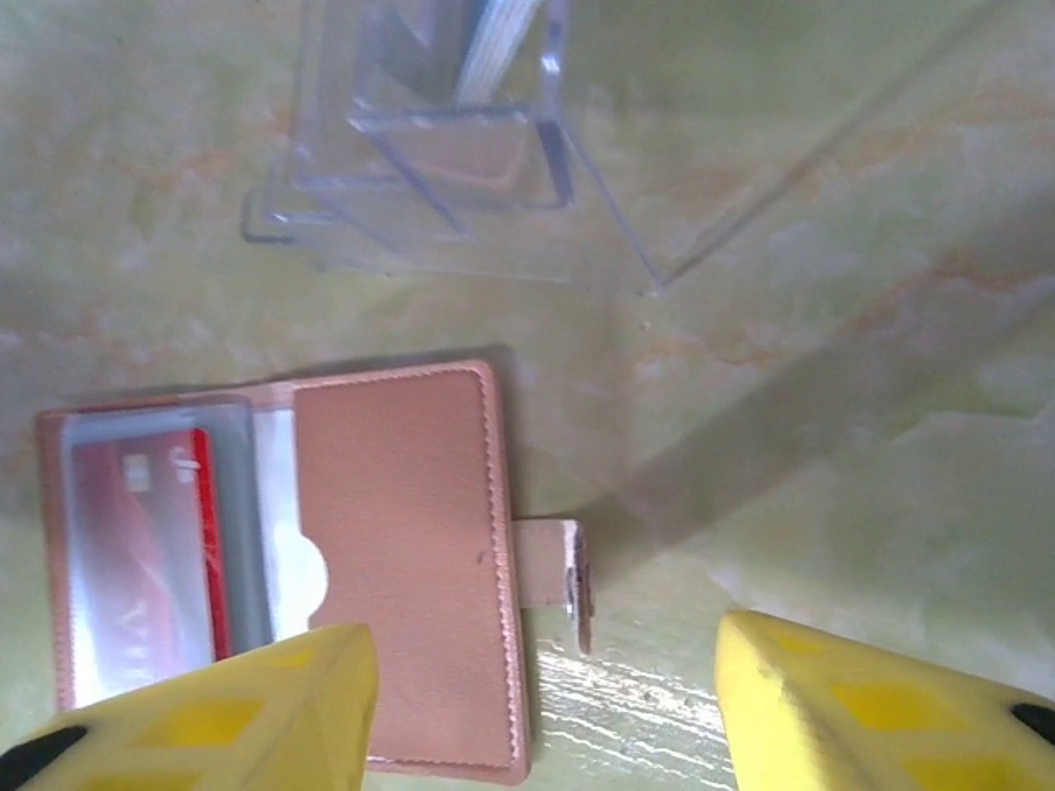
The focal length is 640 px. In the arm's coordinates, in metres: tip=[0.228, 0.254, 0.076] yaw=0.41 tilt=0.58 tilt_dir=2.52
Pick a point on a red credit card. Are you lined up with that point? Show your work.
Red credit card: at (152, 597)
Going straight down, the gripper lands at: (628, 559)
Offset right in the image ~ -0.139 m
Offset up in the image ~ -0.015 m
Image right, in the arm's axes = (cos(yaw), sin(yaw)) = (cos(0.41), sin(0.41)) = (0.917, 0.399)
Image up, in the arm's axes = (-sin(yaw), cos(yaw)) = (-0.399, 0.917)
Move = offset right * image right + offset up * image up = -0.139 * (0.917, 0.399) + (-0.015) * (-0.399, 0.917) = (-0.121, -0.069) m
Target = tip + move = (0.228, 0.254) + (-0.121, -0.069) = (0.107, 0.185) m
Length of the move = sqrt((-0.121)**2 + (-0.069)**2) = 0.139 m
Lined up (within 0.02 m)? 0.139 >= 0.02, so no
